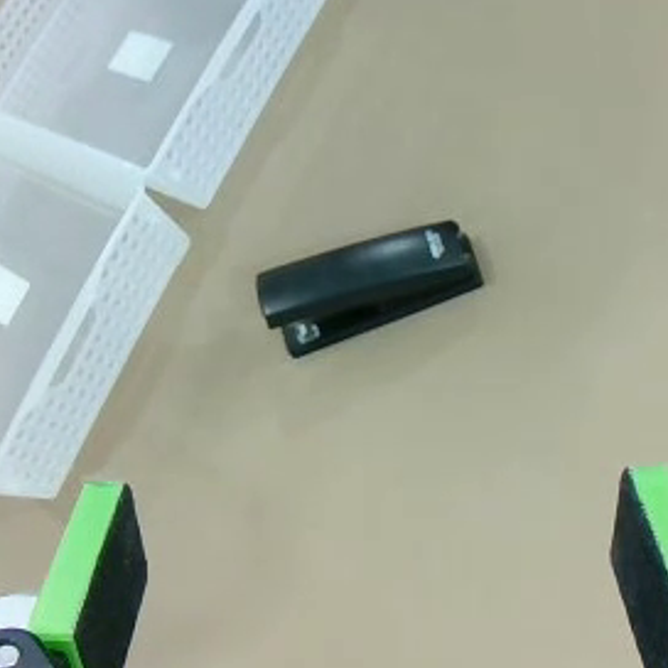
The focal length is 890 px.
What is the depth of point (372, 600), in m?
0.440
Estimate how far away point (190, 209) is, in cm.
58.3
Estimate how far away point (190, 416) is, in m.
0.523
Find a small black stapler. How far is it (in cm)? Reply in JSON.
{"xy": [327, 298], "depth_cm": 46.4}
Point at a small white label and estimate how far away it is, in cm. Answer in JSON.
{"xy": [143, 52], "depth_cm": 65.9}
